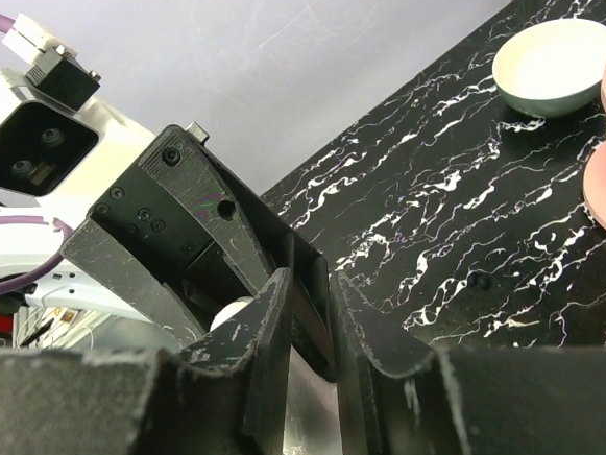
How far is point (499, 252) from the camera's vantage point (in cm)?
53.6

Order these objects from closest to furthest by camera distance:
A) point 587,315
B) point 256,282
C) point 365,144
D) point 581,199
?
point 256,282
point 587,315
point 581,199
point 365,144

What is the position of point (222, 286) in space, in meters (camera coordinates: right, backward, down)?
(-0.040, -0.207, 0.030)

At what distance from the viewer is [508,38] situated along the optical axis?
0.707m

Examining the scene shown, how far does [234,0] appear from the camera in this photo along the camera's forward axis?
0.595 meters

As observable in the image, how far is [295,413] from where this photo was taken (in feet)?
0.438

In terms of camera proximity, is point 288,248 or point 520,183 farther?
point 520,183

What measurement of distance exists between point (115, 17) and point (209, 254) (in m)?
0.506

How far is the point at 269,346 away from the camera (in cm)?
8.3

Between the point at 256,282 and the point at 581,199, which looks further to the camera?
the point at 581,199

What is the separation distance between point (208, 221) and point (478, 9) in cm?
82.2

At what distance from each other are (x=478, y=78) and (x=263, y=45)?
1.216 feet

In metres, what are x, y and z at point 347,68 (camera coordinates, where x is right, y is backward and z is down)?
(0.082, -0.742, -0.291)

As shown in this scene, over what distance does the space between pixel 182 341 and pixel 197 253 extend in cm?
4.6

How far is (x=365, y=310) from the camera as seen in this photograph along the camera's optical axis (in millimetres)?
102

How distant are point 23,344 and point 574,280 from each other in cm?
106.2

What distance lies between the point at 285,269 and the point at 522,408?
117mm

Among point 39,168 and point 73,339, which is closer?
point 39,168

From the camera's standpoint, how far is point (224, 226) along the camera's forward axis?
171 millimetres

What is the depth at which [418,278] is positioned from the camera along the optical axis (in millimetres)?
571

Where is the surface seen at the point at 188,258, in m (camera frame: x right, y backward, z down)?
(-0.055, -0.199, 0.015)

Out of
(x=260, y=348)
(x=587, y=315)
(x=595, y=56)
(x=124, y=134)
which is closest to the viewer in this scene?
(x=260, y=348)

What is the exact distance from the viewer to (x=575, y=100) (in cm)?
52.9
